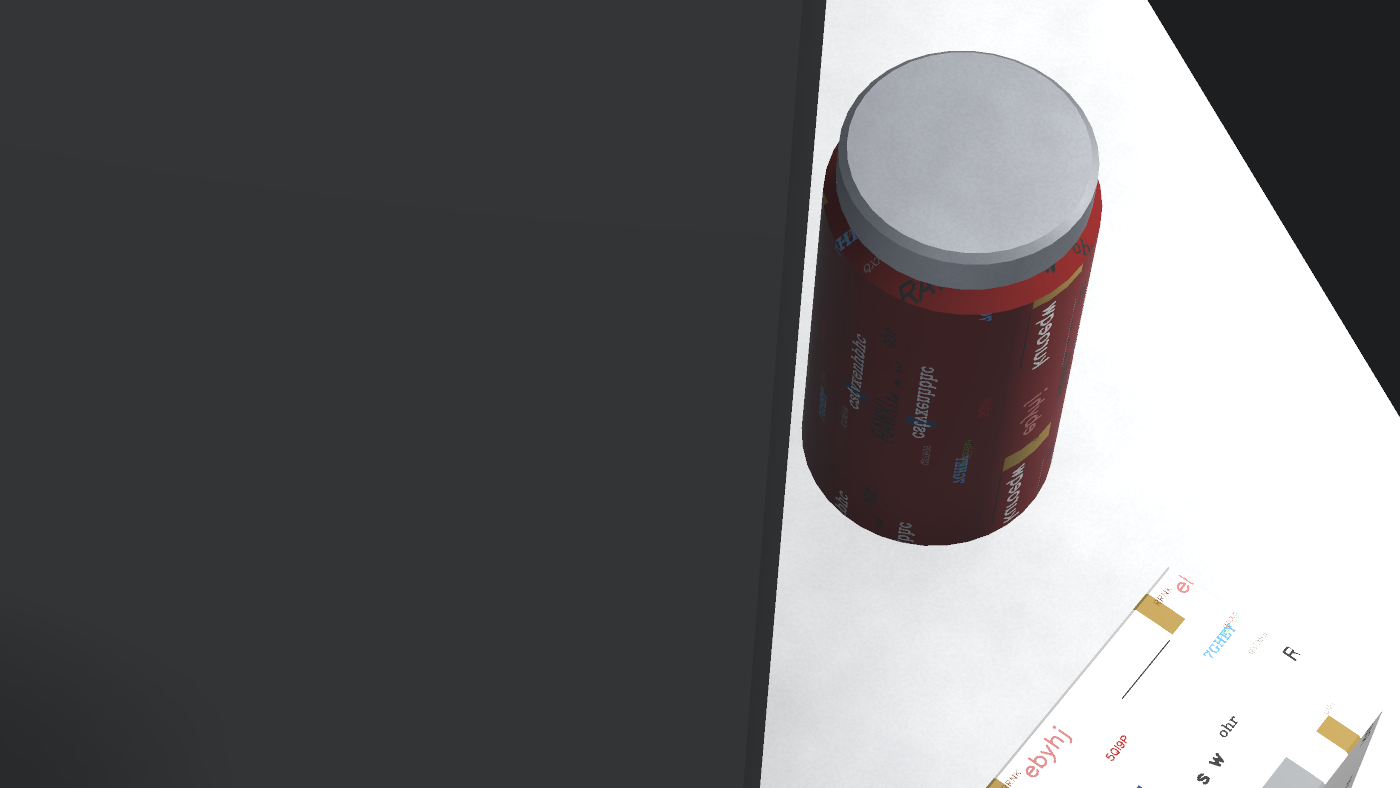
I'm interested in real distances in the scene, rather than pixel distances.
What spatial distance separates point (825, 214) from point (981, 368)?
55mm

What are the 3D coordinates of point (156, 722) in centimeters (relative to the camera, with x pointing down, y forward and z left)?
(6.4, 71.9, 10.7)

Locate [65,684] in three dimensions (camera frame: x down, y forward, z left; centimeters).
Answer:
(5.6, 70.7, 12.2)

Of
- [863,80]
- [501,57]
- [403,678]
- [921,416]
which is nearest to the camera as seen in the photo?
[501,57]

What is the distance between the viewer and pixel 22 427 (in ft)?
2.05

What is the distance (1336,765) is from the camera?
0.89 metres

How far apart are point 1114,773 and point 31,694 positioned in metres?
0.29

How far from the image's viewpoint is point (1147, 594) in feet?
3.01

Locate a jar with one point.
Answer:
(948, 295)

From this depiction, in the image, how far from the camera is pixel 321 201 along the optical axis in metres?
0.56

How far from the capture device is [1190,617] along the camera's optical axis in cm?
91.3

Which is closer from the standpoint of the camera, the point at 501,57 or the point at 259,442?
the point at 501,57

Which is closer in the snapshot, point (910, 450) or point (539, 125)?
point (539, 125)

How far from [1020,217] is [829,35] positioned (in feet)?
0.72

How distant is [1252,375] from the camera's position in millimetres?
1035

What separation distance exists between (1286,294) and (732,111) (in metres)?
0.54

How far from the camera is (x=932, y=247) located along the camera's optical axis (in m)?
0.88

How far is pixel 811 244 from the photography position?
1.05m
